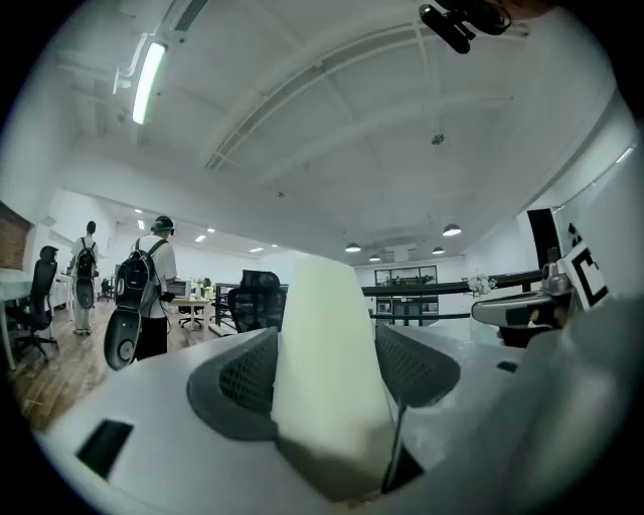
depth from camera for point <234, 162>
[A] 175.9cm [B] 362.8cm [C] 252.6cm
C
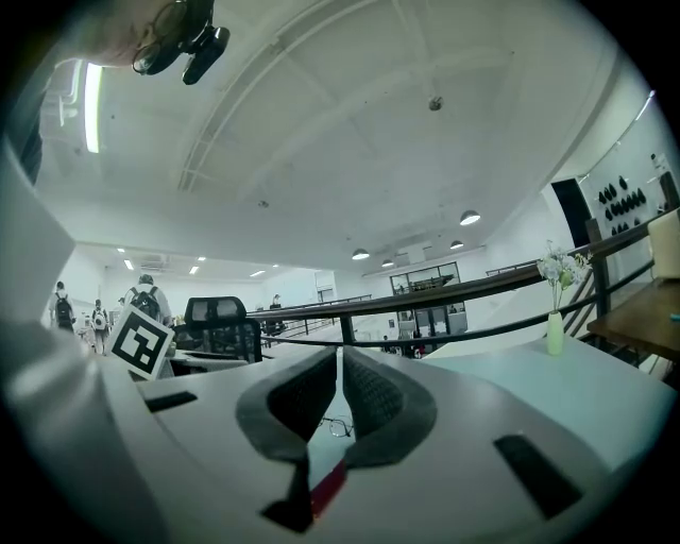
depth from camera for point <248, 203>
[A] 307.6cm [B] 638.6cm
A
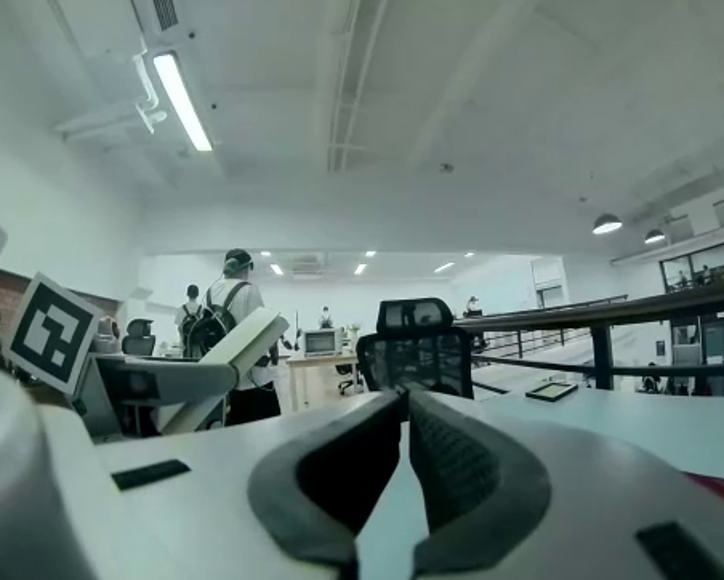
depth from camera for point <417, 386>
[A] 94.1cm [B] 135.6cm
A
